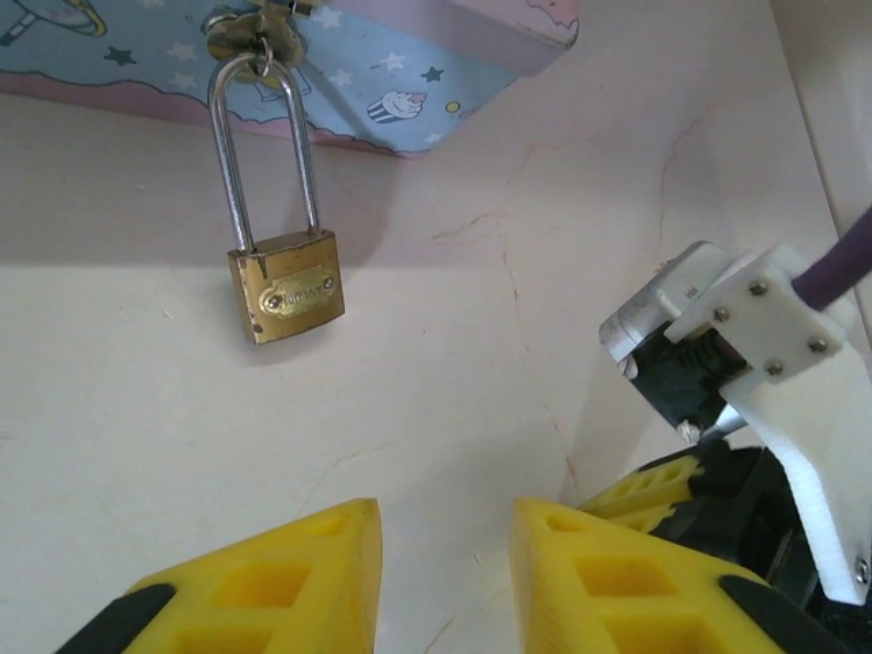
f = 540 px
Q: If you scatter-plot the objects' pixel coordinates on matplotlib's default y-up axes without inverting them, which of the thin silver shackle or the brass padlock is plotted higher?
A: the brass padlock
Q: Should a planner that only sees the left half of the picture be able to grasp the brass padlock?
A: yes
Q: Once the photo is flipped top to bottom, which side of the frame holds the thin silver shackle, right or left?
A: left
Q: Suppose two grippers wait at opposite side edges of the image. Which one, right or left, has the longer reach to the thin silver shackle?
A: right
